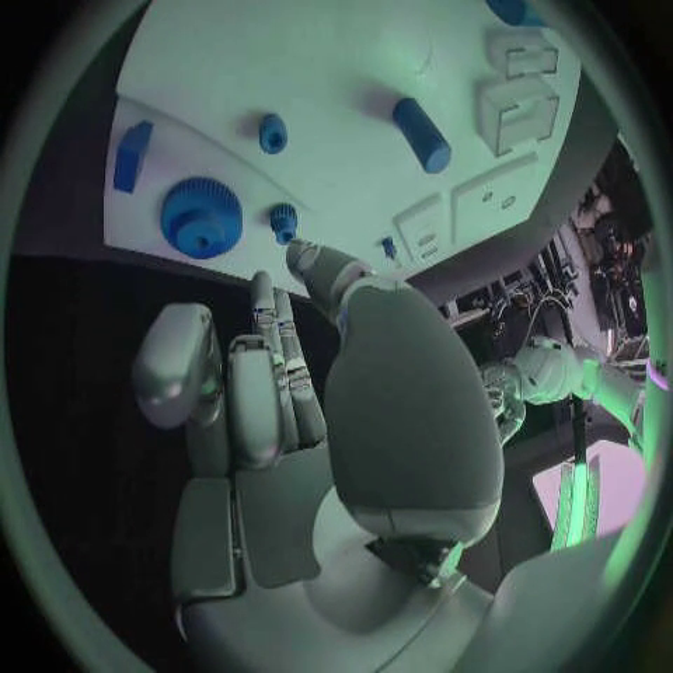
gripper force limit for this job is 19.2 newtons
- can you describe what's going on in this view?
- a grey robot hand is reaching toward a pale table with several plastic parts on it, including toothed wheels and a cylinder. another robot hand is visible off to the right, with cables and equipment cluttered behind it. the whole view is round, like it's through a fisheye lens.
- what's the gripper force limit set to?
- 19.2 newtons
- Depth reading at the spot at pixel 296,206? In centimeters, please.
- 13.1cm
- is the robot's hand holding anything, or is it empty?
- the hand looks empty, with its fingers near the edge of the table.
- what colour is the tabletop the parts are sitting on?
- white with a pale green tint
